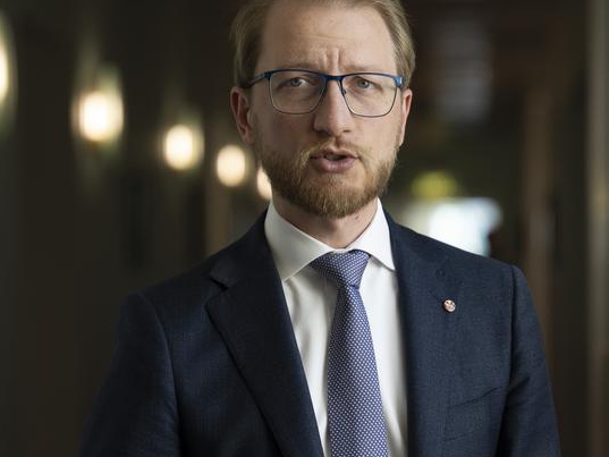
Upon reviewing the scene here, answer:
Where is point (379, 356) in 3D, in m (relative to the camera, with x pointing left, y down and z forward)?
(-0.10, 0.18, 1.58)

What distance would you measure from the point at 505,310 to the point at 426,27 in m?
9.11

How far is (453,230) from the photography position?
2527 cm

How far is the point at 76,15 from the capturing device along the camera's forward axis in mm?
5817

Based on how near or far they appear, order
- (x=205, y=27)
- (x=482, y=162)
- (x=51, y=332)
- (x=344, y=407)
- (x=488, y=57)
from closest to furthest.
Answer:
(x=344, y=407), (x=51, y=332), (x=205, y=27), (x=488, y=57), (x=482, y=162)

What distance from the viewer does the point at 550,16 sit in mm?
9833

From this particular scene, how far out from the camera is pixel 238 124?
1.70 metres

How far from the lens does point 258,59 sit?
1613 millimetres

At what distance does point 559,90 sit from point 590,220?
3.87m

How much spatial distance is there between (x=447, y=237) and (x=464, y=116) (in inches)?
309

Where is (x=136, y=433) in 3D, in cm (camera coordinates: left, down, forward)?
(22, 27, 150)

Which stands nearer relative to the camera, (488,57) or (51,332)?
(51,332)

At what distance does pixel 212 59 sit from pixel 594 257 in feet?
18.4

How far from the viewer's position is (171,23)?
8052 millimetres

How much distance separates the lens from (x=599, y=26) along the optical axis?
422cm

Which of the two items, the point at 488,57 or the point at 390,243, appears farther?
the point at 488,57

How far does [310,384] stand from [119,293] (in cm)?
534

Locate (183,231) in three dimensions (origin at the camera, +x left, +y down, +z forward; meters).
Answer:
(0.90, 0.03, 8.47)

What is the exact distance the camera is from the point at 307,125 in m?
1.52

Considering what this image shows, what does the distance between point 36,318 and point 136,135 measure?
1908 millimetres

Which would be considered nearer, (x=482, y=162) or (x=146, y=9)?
(x=146, y=9)

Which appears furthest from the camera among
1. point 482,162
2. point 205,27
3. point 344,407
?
point 482,162

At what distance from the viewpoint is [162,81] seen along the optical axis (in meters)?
7.77
